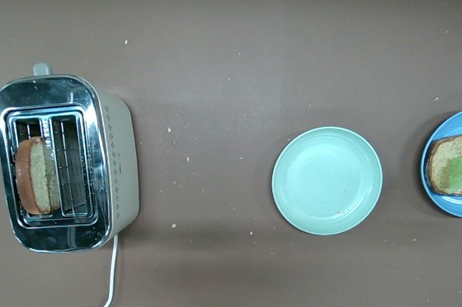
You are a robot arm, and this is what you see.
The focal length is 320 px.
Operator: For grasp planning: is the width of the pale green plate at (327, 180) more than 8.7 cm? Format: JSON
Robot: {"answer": true}
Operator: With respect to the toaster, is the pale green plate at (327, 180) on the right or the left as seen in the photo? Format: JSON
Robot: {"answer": "right"}
